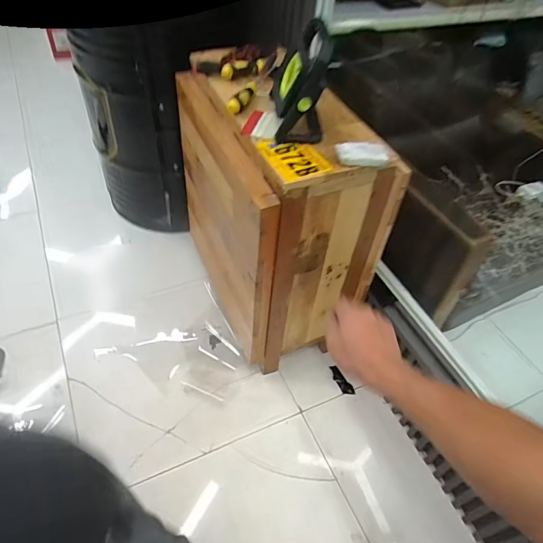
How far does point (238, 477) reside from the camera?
1.155 metres

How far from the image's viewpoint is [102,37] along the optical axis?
122.0 cm

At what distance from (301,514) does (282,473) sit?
0.350 ft

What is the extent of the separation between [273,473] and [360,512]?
244 mm

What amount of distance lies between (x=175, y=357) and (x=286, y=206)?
746mm

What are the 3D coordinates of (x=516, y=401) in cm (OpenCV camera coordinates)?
(82.4, 43.5, 143.5)

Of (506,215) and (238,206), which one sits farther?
(506,215)

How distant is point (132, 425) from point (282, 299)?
56.4cm

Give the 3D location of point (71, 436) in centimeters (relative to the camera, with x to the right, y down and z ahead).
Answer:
(-54.2, 44.5, 115.5)

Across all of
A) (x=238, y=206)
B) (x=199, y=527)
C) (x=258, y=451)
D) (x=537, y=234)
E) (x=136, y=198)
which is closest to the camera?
(x=238, y=206)

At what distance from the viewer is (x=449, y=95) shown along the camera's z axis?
1.268 meters

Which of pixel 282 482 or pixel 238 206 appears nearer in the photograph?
pixel 238 206

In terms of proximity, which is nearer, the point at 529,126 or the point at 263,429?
the point at 263,429

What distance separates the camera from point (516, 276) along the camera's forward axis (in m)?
1.354

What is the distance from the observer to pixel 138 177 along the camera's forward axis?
1573mm

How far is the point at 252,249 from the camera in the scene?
3.057 feet

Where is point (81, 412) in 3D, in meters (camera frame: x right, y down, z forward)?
(-0.542, 0.401, 1.219)

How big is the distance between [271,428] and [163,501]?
1.110 ft

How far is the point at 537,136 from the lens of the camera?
144.7 cm

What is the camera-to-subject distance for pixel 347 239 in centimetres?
100.3

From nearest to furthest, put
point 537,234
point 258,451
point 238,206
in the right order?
point 238,206 → point 258,451 → point 537,234

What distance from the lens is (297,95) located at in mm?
820

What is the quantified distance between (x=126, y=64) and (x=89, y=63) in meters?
0.129
